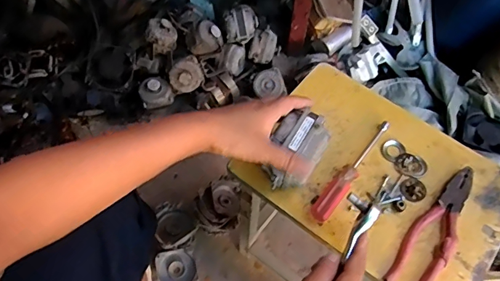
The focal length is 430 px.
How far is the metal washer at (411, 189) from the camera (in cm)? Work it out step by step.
Endpoints: (399, 190), (426, 190)
True size ≈ 3.5 cm
Apparent size = 426 - 399 = 27 px
Depth = focal length · true size / apparent size = 430 · 3.5 / 27 = 55.7 cm
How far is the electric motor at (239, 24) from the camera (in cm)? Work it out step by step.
Endpoints: (243, 4), (243, 44)
True size ≈ 10.3 cm
Apparent size = 44 - 4 = 40 px
Depth = focal length · true size / apparent size = 430 · 10.3 / 40 = 110.7 cm
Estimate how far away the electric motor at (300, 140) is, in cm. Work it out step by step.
Endpoints: (321, 116), (272, 189)
True size ≈ 10.8 cm
Apparent size = √((321 - 272)² + (189 - 116)²) = 88 px
Depth = focal length · true size / apparent size = 430 · 10.8 / 88 = 52.8 cm
